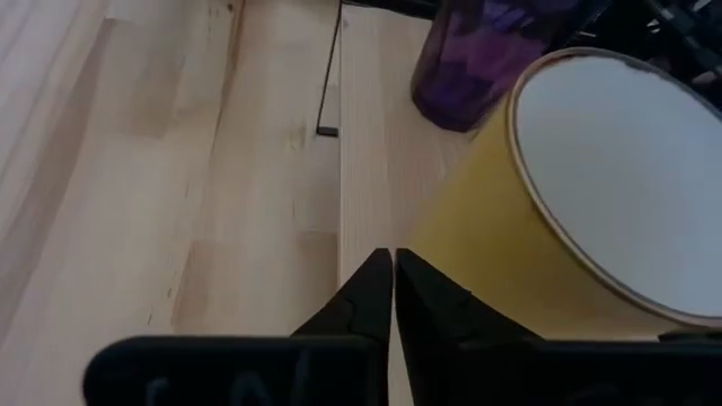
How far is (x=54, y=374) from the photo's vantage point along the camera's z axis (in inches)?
10.37

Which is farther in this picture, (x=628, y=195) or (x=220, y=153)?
(x=220, y=153)

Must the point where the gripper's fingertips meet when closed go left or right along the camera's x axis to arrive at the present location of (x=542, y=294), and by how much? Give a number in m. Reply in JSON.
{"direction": "right", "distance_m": 0.044}

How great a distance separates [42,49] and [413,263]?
0.479m

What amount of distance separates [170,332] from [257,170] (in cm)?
16.8

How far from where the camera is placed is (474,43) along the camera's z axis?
8.12 inches

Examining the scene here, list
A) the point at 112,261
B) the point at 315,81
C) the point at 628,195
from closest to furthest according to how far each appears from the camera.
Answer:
the point at 628,195, the point at 112,261, the point at 315,81

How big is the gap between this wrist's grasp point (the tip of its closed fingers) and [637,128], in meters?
0.091

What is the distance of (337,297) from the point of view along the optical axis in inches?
2.88

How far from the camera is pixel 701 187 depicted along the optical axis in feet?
0.372

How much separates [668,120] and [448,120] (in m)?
0.145

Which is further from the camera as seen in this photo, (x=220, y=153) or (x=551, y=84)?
(x=220, y=153)

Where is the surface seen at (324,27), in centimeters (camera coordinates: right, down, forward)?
(-5.3, -24.3, 49.4)

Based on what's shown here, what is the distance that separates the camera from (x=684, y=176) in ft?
0.374

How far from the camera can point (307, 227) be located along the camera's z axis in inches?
14.20

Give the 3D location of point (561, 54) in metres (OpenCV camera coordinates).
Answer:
(0.066, -0.050, 0.120)

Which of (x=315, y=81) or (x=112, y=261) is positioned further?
(x=315, y=81)

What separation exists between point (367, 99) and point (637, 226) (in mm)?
190

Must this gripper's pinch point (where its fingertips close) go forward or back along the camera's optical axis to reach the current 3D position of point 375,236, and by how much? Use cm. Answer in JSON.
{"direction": "forward", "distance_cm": 10.6}

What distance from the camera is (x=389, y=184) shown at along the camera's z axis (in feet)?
0.761

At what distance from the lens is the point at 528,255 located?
0.104 metres

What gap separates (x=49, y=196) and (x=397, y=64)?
0.318 metres

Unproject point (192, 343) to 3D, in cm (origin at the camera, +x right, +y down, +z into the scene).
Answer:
(-1.6, 1.3, 3.5)

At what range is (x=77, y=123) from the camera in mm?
349

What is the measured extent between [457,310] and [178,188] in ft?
1.118

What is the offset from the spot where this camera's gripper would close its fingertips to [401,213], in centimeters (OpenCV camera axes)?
(1.3, -1.5, 11.6)

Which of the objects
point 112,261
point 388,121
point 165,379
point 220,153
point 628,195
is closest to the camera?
point 165,379
